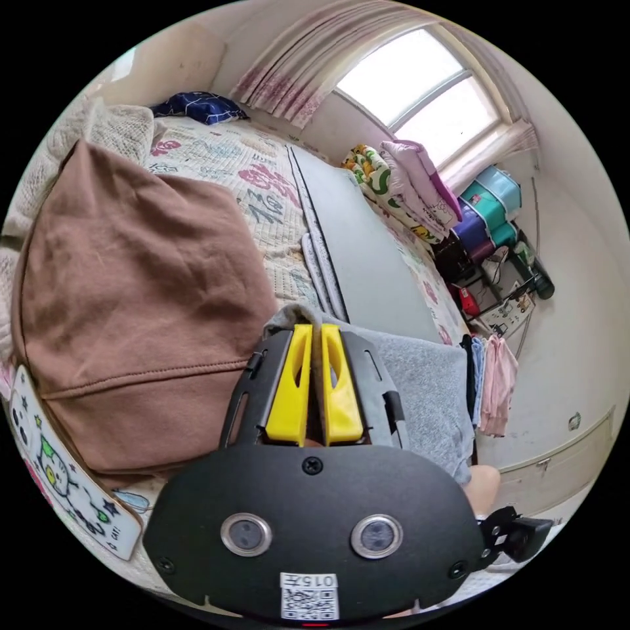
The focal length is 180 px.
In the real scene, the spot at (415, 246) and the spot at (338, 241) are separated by 120.4cm, point to point.
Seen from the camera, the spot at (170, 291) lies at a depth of 16.2cm.
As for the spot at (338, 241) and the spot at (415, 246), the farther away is the spot at (415, 246).
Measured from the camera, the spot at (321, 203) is 53.8cm away.
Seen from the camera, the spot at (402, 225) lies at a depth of 129.3cm.
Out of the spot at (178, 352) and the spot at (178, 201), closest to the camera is the spot at (178, 352).
